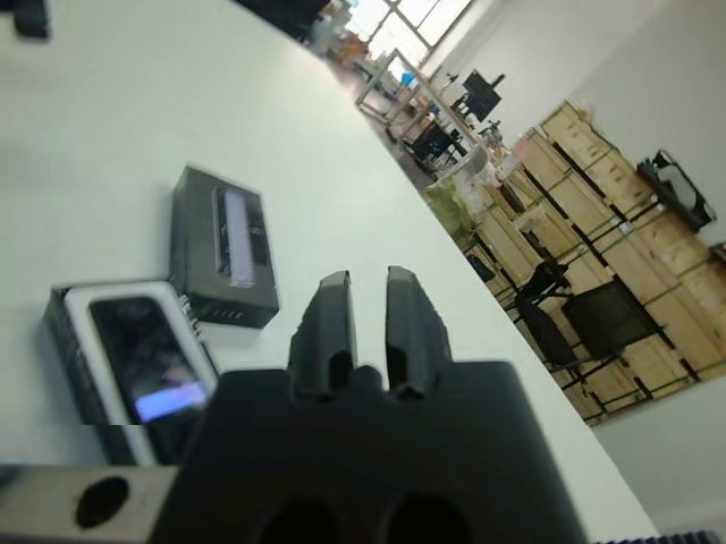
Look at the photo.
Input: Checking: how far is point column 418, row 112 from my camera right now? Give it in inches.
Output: About 178.3 inches.
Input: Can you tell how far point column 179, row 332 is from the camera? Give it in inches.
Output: About 6.2 inches.
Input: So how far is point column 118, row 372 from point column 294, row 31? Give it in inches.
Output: About 93.1 inches.
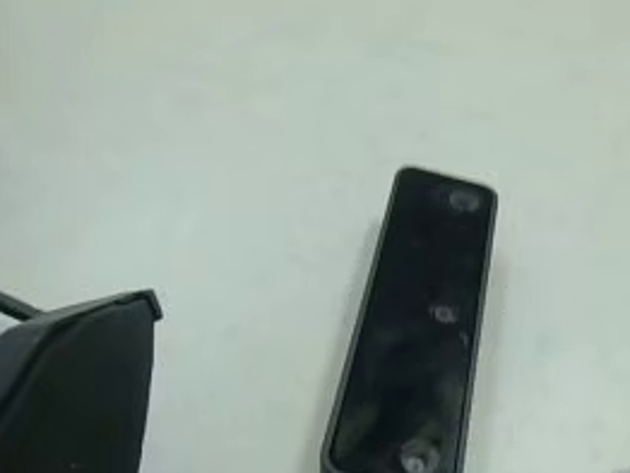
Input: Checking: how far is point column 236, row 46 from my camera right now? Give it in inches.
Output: About 9.5 inches.
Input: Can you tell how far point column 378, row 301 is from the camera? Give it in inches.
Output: About 6.1 inches.
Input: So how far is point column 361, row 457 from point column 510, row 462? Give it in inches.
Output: About 1.6 inches.
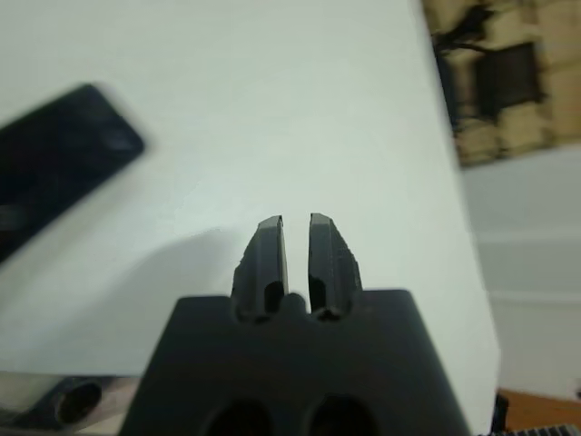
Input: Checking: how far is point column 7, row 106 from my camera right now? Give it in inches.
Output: About 3.1 inches.
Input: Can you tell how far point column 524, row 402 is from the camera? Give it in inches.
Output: About 53.8 inches.
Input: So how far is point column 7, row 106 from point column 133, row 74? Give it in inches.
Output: About 1.7 inches.
